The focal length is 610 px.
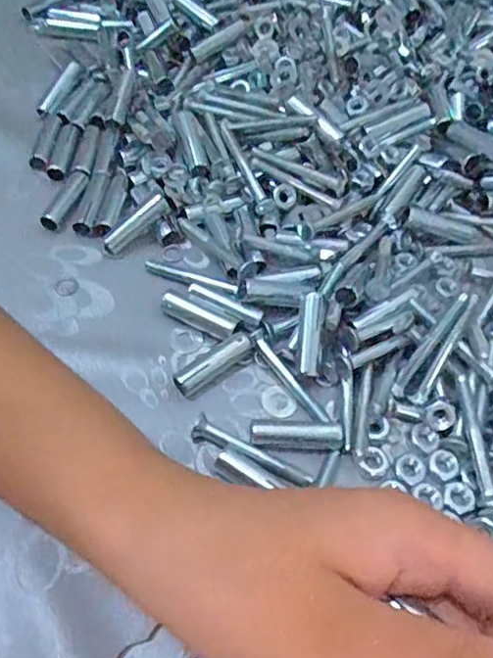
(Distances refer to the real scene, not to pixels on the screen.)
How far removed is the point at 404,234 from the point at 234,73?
145mm

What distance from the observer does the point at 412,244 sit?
343mm

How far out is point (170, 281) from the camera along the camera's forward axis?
313mm

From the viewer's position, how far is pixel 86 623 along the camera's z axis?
225mm

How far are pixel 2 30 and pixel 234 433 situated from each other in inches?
12.52

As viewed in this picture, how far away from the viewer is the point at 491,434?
0.280 m

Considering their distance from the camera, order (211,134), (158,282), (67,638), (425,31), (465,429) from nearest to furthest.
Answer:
(67,638)
(465,429)
(158,282)
(211,134)
(425,31)

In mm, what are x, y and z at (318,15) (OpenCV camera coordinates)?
(46, -205, 400)

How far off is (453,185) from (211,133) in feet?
0.464

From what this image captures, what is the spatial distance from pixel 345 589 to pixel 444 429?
0.439 feet

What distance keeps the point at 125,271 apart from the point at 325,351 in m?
0.112

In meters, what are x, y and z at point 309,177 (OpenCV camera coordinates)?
(0.035, -0.084, 0.342)

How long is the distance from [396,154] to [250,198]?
0.092 meters

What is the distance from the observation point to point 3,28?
1.304ft

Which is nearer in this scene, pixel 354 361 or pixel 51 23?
pixel 354 361

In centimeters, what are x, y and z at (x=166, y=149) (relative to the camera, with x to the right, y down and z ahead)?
(-4.5, -10.2, 34.3)

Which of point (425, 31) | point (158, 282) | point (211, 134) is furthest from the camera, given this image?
point (425, 31)

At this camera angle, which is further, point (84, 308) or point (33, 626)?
point (84, 308)

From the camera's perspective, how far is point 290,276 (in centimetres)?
31.8

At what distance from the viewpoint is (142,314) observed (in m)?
0.303

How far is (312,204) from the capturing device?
34.3 cm

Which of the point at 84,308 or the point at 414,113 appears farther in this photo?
the point at 414,113

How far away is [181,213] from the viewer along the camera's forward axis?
335 millimetres
